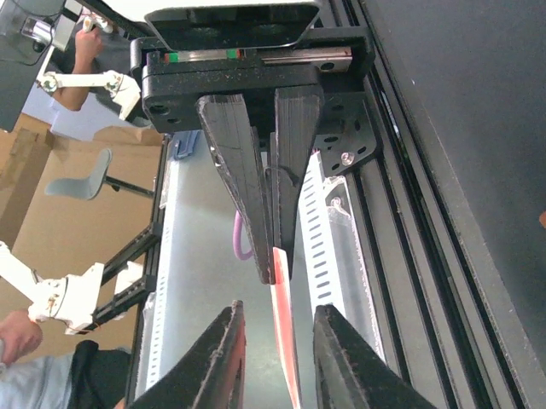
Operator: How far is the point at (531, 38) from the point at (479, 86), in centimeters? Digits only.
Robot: 4.7
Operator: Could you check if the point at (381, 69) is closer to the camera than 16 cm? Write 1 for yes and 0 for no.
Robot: 0
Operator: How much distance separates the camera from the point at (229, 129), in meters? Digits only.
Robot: 0.127
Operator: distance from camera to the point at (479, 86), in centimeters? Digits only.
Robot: 28.6
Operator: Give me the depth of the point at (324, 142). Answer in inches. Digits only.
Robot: 15.4
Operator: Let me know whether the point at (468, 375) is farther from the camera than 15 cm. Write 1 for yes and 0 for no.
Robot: 1
